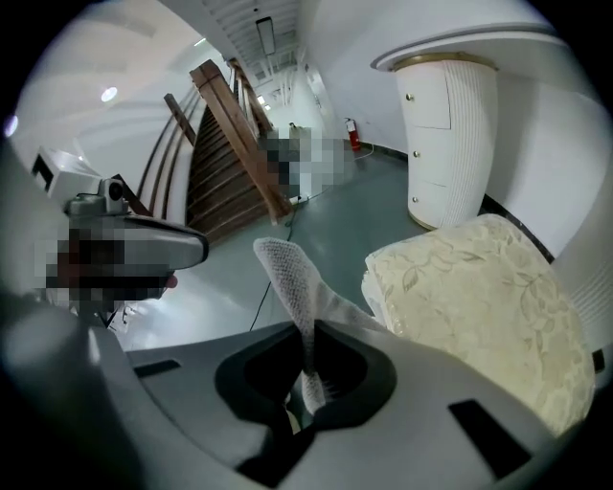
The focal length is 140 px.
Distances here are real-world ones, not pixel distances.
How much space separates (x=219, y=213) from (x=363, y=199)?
1.584 m

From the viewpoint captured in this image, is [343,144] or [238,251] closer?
[238,251]

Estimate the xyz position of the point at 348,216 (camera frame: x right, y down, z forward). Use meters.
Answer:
(0.264, -0.224, 0.946)

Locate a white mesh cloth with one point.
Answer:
(287, 274)

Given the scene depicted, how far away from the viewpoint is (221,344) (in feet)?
0.202

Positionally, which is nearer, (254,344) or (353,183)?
(254,344)

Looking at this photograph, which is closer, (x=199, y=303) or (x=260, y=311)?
(x=260, y=311)

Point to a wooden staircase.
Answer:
[230, 144]

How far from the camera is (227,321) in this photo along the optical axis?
0.743m

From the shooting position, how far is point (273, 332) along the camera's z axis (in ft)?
0.262

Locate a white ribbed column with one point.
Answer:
[445,135]

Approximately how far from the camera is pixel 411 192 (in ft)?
2.084

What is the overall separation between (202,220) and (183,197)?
2.165 feet

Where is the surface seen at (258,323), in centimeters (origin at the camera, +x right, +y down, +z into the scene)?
(-25.8, 37.6, 66.8)

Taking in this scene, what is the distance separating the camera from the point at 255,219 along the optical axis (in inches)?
56.02

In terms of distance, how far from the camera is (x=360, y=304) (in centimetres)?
55.5

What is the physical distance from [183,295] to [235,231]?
83.4cm

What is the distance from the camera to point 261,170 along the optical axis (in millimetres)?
968

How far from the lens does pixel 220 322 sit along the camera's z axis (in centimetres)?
75.4

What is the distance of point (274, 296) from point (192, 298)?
33.61 inches
